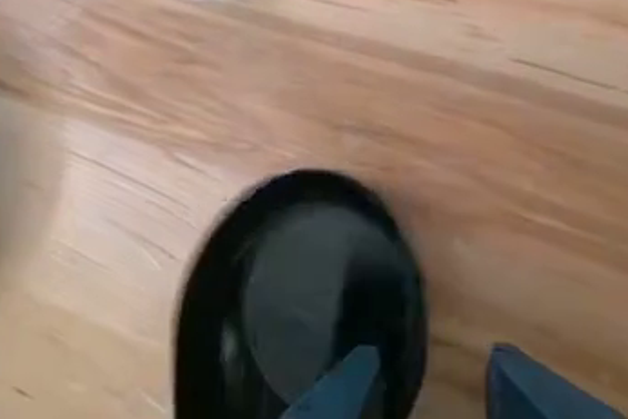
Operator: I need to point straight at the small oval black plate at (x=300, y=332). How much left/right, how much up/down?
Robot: Needs 0.027 m left and 0.001 m up to point at the small oval black plate at (x=300, y=332).
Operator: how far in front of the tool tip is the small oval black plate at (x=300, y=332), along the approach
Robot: Approximately 0.012 m.
